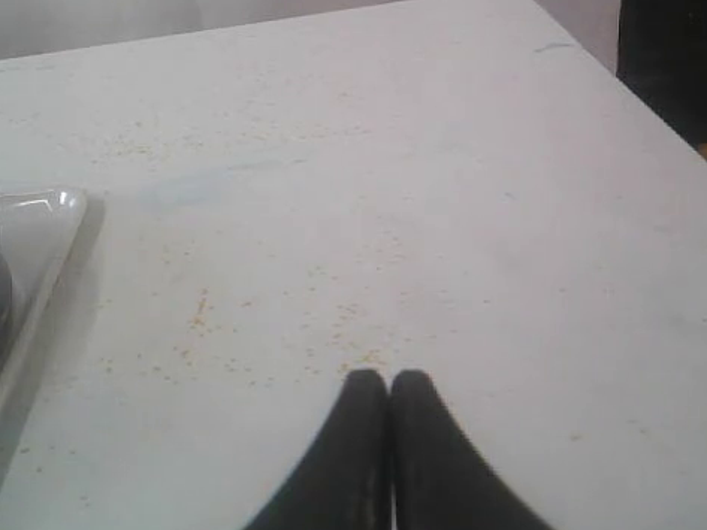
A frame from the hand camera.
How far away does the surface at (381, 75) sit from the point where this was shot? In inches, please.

Approx. 22.5 in

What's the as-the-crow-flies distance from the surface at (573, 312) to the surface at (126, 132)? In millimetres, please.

Approx. 355 mm

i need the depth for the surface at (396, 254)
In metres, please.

Approx. 0.397 m

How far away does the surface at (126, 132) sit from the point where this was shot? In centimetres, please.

Approx. 54.4 cm

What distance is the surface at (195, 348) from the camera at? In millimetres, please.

Approx. 359 mm

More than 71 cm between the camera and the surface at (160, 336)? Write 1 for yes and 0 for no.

0

